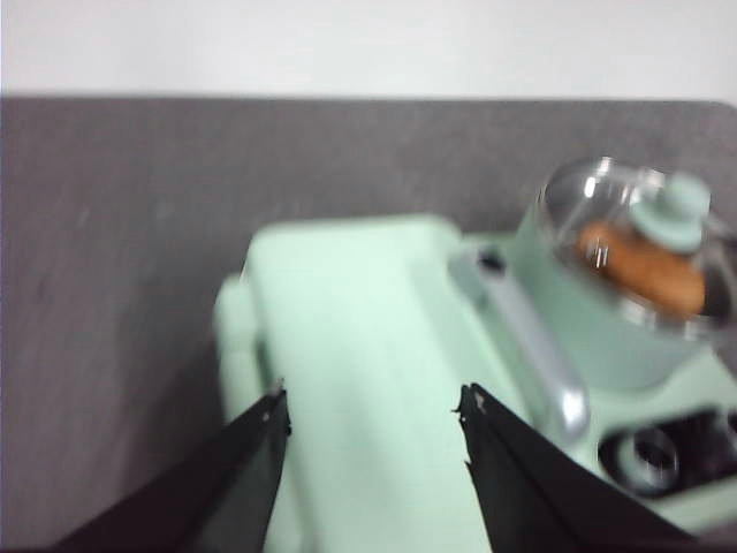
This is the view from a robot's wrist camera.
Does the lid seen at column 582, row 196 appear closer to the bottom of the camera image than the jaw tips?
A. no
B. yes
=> A
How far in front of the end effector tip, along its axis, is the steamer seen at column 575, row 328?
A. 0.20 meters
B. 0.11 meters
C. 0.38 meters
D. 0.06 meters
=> A
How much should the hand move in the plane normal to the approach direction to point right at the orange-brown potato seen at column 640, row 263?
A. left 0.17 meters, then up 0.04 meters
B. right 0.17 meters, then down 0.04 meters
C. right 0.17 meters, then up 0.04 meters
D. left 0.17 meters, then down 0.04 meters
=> B
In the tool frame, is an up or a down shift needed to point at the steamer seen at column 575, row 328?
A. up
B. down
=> B
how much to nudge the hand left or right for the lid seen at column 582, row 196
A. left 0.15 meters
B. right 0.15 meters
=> B
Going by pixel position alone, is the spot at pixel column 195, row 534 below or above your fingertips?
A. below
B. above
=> A
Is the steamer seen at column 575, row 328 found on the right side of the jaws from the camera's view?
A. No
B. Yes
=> B
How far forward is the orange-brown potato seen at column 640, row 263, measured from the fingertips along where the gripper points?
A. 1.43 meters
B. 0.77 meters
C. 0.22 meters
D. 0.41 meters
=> C
